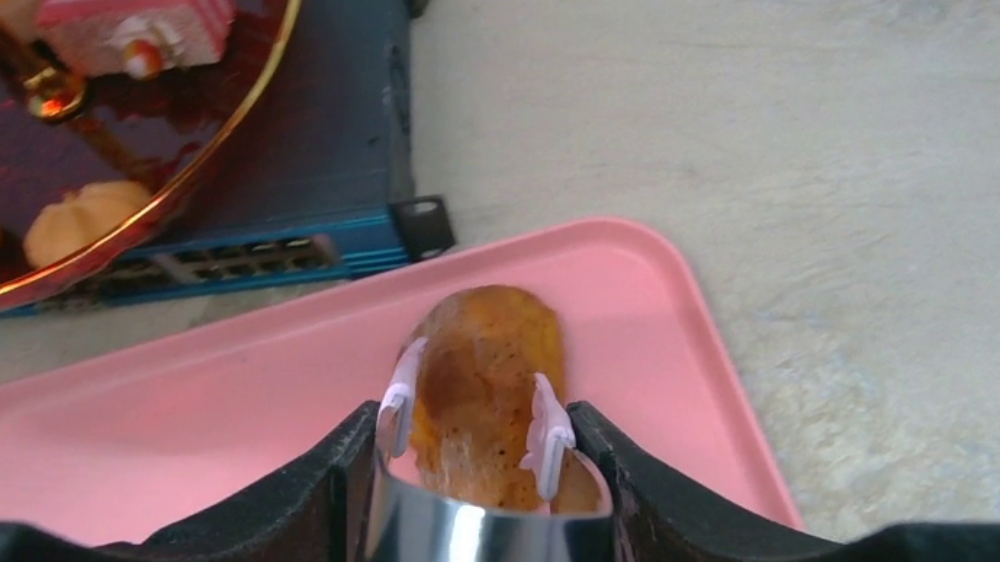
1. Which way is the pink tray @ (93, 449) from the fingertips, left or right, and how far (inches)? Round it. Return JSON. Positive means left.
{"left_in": 6}
